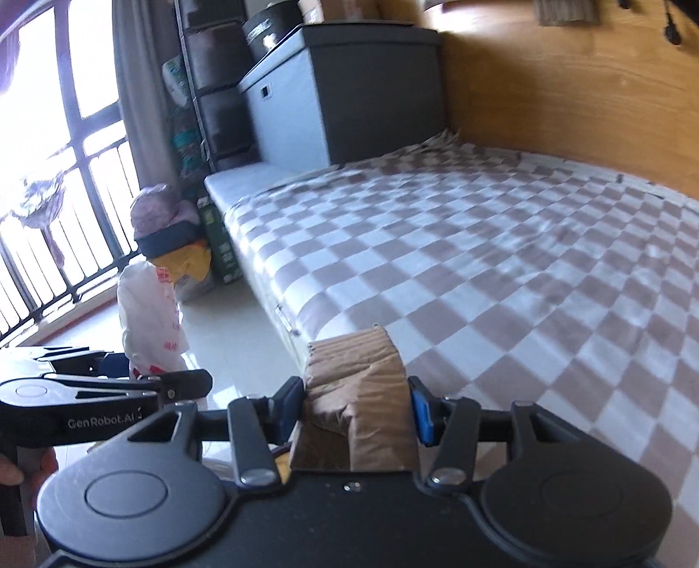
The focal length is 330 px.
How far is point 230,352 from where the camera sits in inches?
43.57

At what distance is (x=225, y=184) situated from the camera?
3.003 feet

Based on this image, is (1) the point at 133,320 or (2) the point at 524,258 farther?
(2) the point at 524,258

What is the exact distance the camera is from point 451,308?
0.254m

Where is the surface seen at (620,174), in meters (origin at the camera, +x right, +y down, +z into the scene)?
(0.490, -0.241, 0.421)

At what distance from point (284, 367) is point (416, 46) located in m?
0.991

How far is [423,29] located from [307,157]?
452mm

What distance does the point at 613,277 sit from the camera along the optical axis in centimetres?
24.9

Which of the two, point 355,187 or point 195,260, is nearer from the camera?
point 355,187

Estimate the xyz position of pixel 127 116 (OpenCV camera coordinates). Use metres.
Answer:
(-1.266, -1.031, 1.233)

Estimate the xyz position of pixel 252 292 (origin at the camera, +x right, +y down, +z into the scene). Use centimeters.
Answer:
(-47.0, -5.1, 141.2)

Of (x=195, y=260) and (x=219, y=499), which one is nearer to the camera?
(x=219, y=499)

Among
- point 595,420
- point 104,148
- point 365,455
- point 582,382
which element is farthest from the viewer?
point 104,148

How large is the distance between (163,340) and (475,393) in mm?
209

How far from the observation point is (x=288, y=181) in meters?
0.633

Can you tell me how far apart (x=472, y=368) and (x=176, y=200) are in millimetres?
1669

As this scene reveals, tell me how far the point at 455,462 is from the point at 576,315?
225 millimetres

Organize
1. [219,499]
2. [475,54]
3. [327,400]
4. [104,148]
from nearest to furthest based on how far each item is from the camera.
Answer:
[219,499] → [327,400] → [475,54] → [104,148]

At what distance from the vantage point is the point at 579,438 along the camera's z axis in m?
0.062

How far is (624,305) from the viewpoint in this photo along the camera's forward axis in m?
0.215

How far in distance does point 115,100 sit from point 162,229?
99.9 cm

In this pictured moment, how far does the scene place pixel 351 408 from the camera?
109mm

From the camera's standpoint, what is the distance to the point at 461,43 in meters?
0.571
